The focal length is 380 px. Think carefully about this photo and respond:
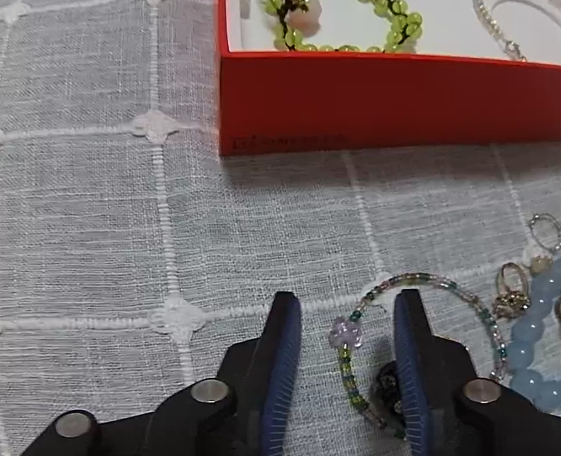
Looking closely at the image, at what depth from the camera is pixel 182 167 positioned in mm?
157

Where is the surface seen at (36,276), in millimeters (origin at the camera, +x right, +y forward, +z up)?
(-84, 137, -18)

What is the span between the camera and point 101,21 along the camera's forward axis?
0.568 ft

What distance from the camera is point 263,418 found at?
7.8cm

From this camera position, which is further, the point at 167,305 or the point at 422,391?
the point at 167,305

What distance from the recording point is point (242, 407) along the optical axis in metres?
0.081

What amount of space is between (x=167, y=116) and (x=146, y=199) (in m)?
0.034

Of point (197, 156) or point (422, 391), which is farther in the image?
point (197, 156)

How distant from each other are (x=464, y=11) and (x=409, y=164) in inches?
2.66

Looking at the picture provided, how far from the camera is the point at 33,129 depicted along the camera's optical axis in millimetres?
153

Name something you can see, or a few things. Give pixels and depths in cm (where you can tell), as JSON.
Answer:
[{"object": "thin seed-bead bracelet", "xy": [345, 333]}, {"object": "green bead bracelet", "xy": [352, 6]}, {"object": "white grid", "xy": [44, 74], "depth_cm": 16.2}, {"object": "red box", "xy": [414, 105], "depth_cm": 14.3}, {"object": "small silver ring", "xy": [546, 234]}, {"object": "pearl bracelet", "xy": [531, 12]}]

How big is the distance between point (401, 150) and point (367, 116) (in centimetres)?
3.0

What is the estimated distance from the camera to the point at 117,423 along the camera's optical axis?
3.19 inches

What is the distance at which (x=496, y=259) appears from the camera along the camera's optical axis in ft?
0.521

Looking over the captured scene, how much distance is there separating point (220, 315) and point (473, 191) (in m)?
0.109

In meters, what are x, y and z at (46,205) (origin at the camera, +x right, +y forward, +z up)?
(-0.084, 0.145, 0.006)

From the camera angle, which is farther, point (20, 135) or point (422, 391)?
point (20, 135)

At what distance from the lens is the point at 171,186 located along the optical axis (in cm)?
15.4
